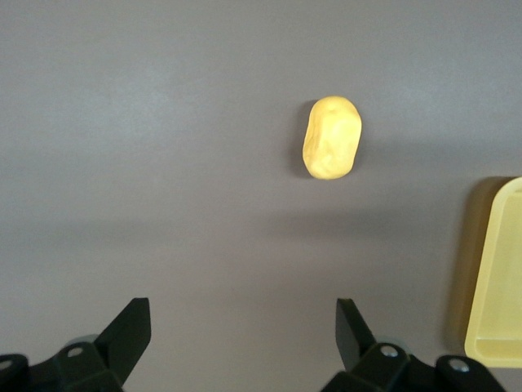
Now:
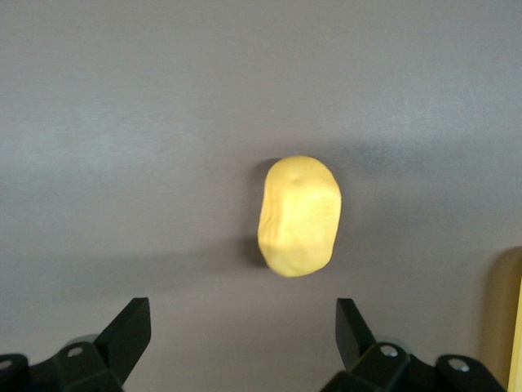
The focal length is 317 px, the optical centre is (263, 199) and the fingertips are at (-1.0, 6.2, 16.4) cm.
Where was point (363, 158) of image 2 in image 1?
[379, 102]
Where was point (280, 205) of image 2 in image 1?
[320, 127]
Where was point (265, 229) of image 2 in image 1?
[308, 145]
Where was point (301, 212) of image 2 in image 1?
[334, 132]
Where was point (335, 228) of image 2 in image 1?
[356, 145]
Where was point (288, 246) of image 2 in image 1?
[323, 154]
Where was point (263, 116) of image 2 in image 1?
[311, 68]
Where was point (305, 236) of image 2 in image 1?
[335, 149]
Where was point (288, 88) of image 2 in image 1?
[329, 49]
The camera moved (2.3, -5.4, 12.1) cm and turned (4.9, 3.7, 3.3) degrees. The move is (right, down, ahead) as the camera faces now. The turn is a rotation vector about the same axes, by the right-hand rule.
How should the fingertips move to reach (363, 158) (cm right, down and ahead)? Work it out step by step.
Same point in image 1: (379, 102)
Lens distortion: small
Corrected for the turn = (379, 102) rotated by (-4.9, -3.7, -3.3) degrees = (349, 127)
Disparity in y = 127 - 158 = -31 px
Pixels from centre = 127 - 199 = -72 px
Depth = (focal length · move down - pixels from centre · move ahead) / disparity = (317 · (-5.4) - (-72) · 12.1) / (-31) = (-1711.8 - (-871.2)) / (-31) = -840.6 / (-31) = 27.1 cm
Right of the camera = (x - centre x) · depth / focal length = (363 - 263) · 27.1 / 317 = 8.5 cm
Down from the camera = (y - centre y) · depth / focal length = (158 - 199) · 27.1 / 317 = -3.5 cm
From the fingertips = (right, down, depth) - fingertips = (8.5, -3.5, 27.1) - (-1.0, 6.2, 16.4) = (9.5, -9.7, 10.7) cm
Between the fingers? no
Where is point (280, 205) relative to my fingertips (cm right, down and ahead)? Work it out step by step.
Same point in image 1: (320, 127)
Lens distortion: small
Corrected for the turn = (320, 127) rotated by (-4.9, -3.7, -3.3) degrees = (295, 153)
Disparity in y = 153 - 205 = -52 px
Pixels from centre = 153 - 199 = -46 px
Depth = (focal length · move down - pixels from centre · move ahead) / disparity = (317 · (-5.4) - (-46) · 12.1) / (-52) = (-1711.8 - (-556.6)) / (-52) = -1155.2 / (-52) = 22.2 cm
Right of the camera = (x - centre x) · depth / focal length = (280 - 263) · 22.2 / 317 = 1.2 cm
Down from the camera = (y - centre y) · depth / focal length = (205 - 199) · 22.2 / 317 = 0.4 cm
From the fingertips = (right, down, depth) - fingertips = (1.2, 0.4, 22.2) - (-1.0, 6.2, 16.4) = (2.2, -5.8, 5.8) cm
Between the fingers? no
